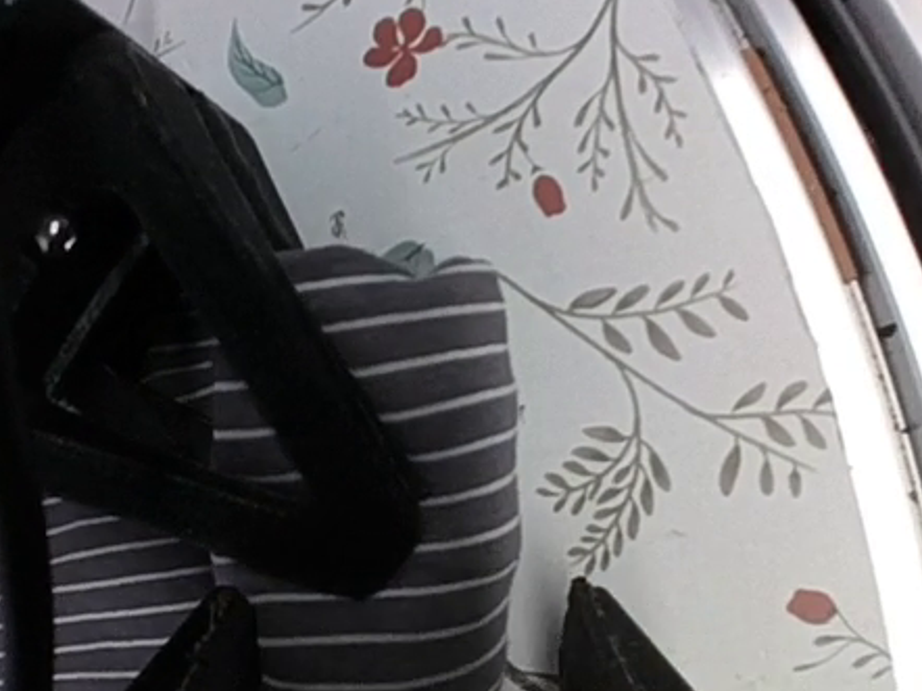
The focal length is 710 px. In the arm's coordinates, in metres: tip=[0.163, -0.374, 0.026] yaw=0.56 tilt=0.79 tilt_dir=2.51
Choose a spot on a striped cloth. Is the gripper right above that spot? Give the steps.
Striped cloth: pixel (382, 683)
Spot straight below the gripper: (409, 621)
Offset right in the picture ≈ -0.001 m
Offset up in the picture ≈ -0.008 m
Picture right, in the arm's axes = (cos(yaw), sin(yaw)) = (cos(0.56), sin(0.56)) = (0.847, 0.531)
Picture up, in the arm's axes = (-sin(yaw), cos(yaw)) = (-0.531, 0.847)
Move = offset right * picture right + offset up * picture up = -0.001 * (0.847, 0.531) + (-0.008) * (-0.531, 0.847) = (0.003, -0.007) m
Target = tip + move = (0.163, -0.374) + (0.003, -0.007) = (0.166, -0.381) m
Distance to move = sqrt(0.003^2 + (-0.007)^2) = 0.008 m
Lined up (within 0.02 m)? 0.008 < 0.02, so yes
